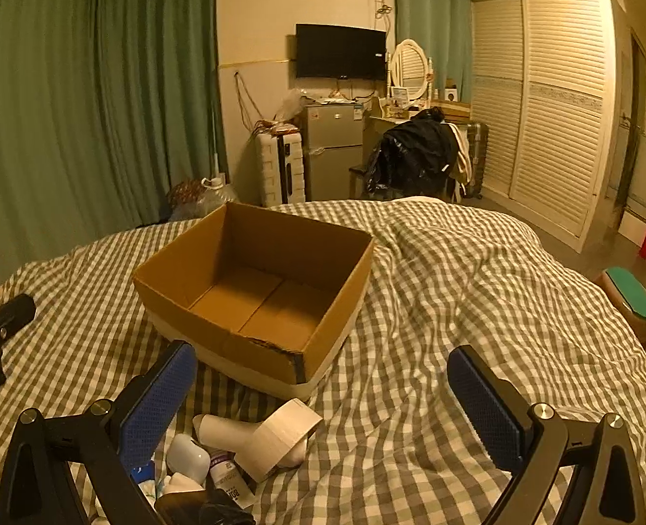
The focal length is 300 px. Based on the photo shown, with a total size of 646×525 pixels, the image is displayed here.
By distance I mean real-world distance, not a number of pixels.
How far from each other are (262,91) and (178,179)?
98.1cm

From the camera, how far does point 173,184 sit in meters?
2.21

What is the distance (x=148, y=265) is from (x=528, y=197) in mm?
2781

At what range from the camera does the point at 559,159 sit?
5.678 feet

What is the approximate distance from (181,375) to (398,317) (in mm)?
350

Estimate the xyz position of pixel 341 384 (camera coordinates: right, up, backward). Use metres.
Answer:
(0.020, -0.133, -0.311)

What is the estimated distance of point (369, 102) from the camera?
2188mm

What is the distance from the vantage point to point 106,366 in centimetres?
30.0

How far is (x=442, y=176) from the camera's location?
1356mm

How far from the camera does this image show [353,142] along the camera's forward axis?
2020mm

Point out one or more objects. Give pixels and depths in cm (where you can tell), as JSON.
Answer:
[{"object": "pale earbud case", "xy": [189, 455], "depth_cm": 21.3}, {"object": "dark brown bottle", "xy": [206, 519]}, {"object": "small labelled bottle", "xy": [228, 472], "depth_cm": 21.7}, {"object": "white hair dryer", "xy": [264, 438], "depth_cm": 20.0}, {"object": "box", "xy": [266, 300], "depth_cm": 41.7}]

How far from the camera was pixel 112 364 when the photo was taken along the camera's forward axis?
12.06 inches

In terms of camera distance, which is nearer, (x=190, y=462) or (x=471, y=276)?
(x=190, y=462)

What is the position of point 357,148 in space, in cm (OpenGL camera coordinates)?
(24.8, 81.7, -205.2)

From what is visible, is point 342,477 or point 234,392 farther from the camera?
point 234,392

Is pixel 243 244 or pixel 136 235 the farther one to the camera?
pixel 136 235

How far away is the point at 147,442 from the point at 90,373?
345 mm

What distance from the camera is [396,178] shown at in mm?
1443
